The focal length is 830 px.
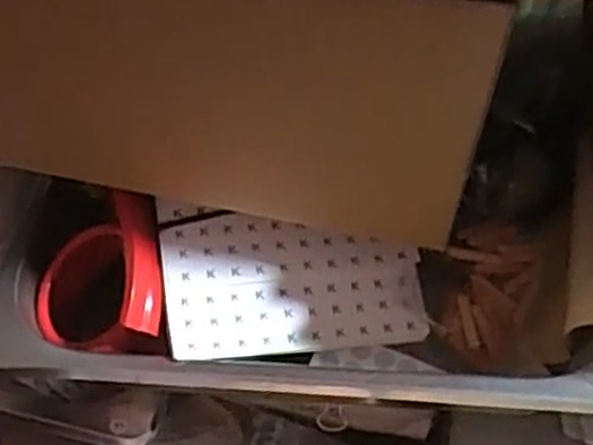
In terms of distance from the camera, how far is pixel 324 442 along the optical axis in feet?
1.616

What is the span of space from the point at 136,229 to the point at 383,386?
14.0 centimetres

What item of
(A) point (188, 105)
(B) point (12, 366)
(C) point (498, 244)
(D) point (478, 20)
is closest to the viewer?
(D) point (478, 20)

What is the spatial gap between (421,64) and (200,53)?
0.086 metres

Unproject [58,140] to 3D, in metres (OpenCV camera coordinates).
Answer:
(-0.103, -0.035, 0.363)

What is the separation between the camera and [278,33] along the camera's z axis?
1.049 ft

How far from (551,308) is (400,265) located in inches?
3.43

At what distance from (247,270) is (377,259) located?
0.066 metres

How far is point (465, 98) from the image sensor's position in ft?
1.127

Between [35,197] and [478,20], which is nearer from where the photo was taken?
[478,20]

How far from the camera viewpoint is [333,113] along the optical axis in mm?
362

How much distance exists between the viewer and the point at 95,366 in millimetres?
384

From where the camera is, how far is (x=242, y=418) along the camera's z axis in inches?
19.83

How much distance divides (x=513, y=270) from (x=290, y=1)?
0.208 metres

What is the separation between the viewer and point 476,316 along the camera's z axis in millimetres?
423

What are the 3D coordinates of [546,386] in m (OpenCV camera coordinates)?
(0.107, 0.071, 0.354)

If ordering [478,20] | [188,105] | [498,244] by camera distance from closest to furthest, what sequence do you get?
1. [478,20]
2. [188,105]
3. [498,244]

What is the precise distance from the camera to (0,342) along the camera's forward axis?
393 millimetres

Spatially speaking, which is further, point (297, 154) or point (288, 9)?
point (297, 154)

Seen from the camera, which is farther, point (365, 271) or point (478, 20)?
point (365, 271)

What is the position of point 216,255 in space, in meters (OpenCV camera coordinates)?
(-0.039, 0.016, 0.407)

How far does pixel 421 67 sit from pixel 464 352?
15.0cm

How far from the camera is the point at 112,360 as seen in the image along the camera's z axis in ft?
1.263
